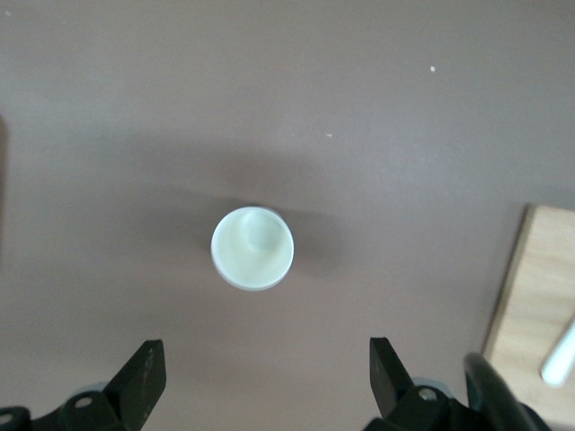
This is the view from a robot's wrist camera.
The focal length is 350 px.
- Need to know if the point at (x=262, y=153) is further from the camera than the point at (x=496, y=405).
- Yes
- Report the depth value at the point at (x=82, y=194).
- Around 40.8 cm
- So how far away from us is the point at (x=84, y=236) in this picture?
- Around 41.5 cm
- What's the spatial distance between the point at (x=41, y=128) and the point at (x=262, y=153)?
- Around 26.1 cm
- What's the depth of the point at (x=41, y=128) in this frame?
- Around 40.0 cm
- Given 30 cm, is the point at (x=366, y=146) nearer the camera than that?
- No
- How far is the point at (x=173, y=230) from the point at (x=84, y=236)?
- Around 11.3 cm
